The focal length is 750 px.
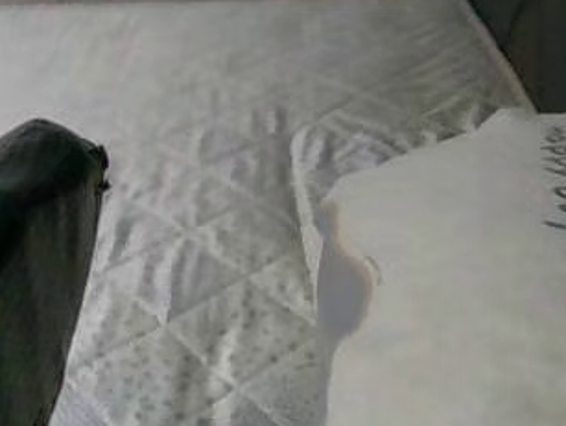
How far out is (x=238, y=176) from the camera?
33.78 inches

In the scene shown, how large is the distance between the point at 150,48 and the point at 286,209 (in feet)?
1.627

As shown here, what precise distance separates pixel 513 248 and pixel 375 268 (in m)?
0.098

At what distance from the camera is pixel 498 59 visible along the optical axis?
1.061m

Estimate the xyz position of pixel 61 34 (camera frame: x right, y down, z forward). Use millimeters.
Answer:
(-371, -300, 1239)

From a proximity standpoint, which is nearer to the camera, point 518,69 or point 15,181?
point 15,181

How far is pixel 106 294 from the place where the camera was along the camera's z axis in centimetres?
70.2

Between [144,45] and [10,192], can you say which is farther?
[144,45]

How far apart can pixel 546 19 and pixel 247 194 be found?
0.416 metres

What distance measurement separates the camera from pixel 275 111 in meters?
0.977

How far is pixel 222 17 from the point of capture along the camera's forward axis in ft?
4.134

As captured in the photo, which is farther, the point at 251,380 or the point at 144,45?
the point at 144,45

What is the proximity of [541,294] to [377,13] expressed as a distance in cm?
88.7

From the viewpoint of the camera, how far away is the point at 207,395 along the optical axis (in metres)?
0.606

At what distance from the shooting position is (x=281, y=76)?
41.92 inches

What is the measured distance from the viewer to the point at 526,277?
17.50 inches

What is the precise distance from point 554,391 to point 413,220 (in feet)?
0.583

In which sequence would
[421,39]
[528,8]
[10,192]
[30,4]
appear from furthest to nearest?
[30,4] > [421,39] > [528,8] > [10,192]

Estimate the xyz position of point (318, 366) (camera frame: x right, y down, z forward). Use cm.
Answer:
(2.9, 12.3, 62.9)

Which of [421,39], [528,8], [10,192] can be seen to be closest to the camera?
[10,192]

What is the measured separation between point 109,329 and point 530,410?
39.6cm

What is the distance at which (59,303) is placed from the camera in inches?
3.44

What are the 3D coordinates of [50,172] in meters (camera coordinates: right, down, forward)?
(-0.026, -0.005, 0.084)
